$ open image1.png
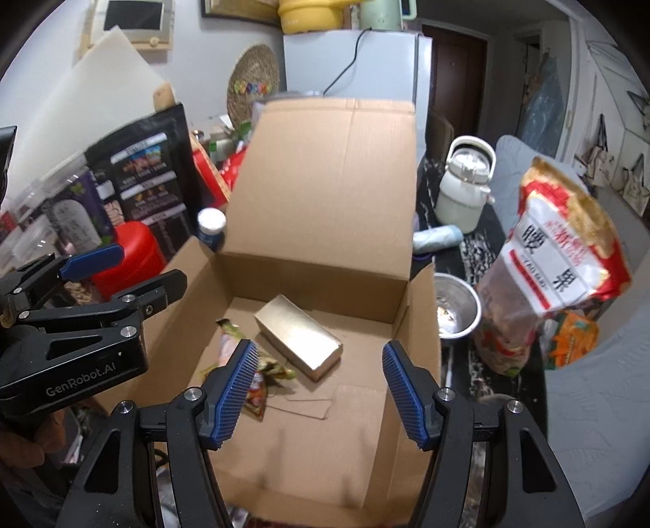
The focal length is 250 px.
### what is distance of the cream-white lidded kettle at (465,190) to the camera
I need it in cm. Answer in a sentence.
The camera sees the cream-white lidded kettle at (465,190) at a depth of 37.7 cm.

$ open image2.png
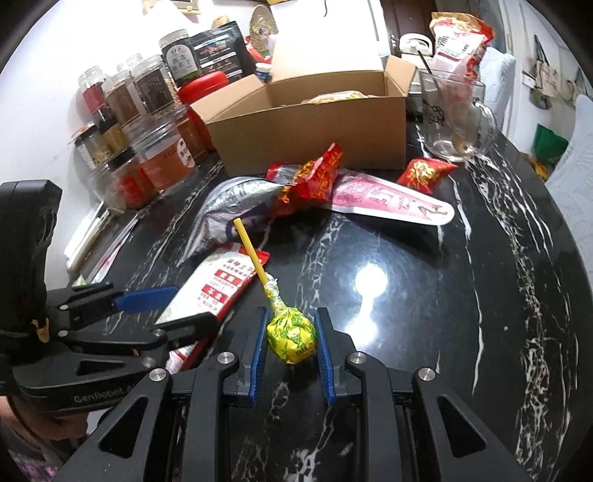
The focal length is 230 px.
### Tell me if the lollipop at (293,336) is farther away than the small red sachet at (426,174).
No

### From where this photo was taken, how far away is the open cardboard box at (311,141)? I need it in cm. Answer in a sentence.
The distance from the camera to the open cardboard box at (311,141) is 22.6 cm.

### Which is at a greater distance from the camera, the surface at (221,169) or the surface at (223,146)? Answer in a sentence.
Between the surface at (221,169) and the surface at (223,146), the greater distance from the camera belongs to the surface at (221,169).

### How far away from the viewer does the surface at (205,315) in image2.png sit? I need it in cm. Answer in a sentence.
The picture puts the surface at (205,315) in image2.png at a depth of 13.8 cm.

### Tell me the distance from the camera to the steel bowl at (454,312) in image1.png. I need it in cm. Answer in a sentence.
Measured from the camera, the steel bowl at (454,312) in image1.png is 30.5 cm away.

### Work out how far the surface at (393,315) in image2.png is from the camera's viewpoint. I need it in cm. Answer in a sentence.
Looking through the camera, the surface at (393,315) in image2.png is about 13.4 cm away.

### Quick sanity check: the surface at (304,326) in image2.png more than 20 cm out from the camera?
No

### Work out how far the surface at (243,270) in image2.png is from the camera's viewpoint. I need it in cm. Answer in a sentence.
Along the camera's viewing axis, the surface at (243,270) in image2.png is 17.9 cm out.

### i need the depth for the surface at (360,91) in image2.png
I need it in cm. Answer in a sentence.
The surface at (360,91) in image2.png has a depth from the camera of 34.0 cm.

